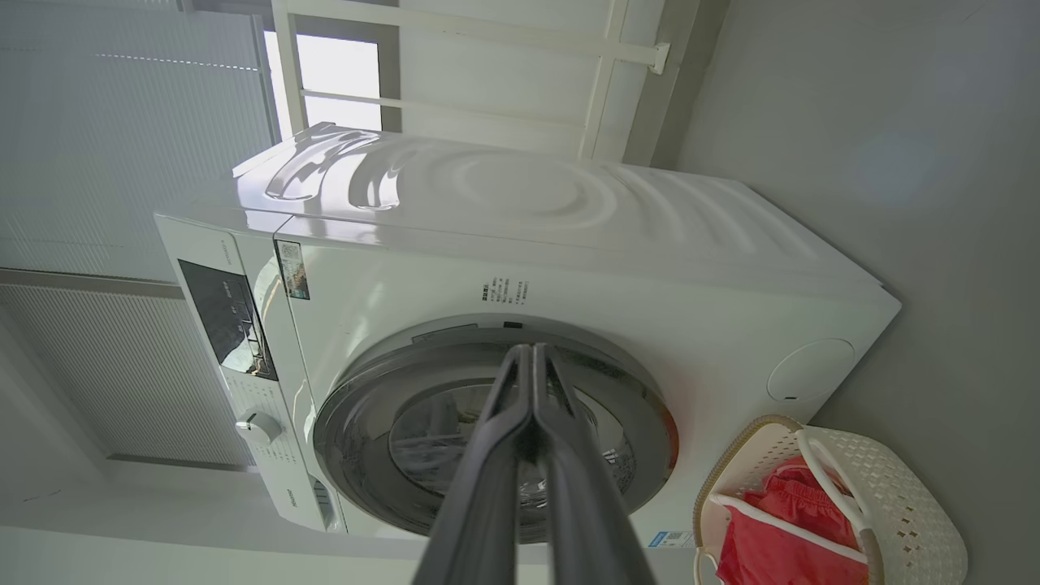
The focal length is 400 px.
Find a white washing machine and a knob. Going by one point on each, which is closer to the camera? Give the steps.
White washing machine: pixel (387, 254), depth ≈ 39.9 cm
Knob: pixel (257, 427), depth ≈ 54.8 cm
Depths: 39.9 < 54.8
Closer: white washing machine
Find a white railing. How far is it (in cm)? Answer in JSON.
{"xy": [604, 45], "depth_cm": 106.3}
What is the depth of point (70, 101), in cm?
123.8
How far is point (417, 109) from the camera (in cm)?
123.1
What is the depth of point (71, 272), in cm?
155.8
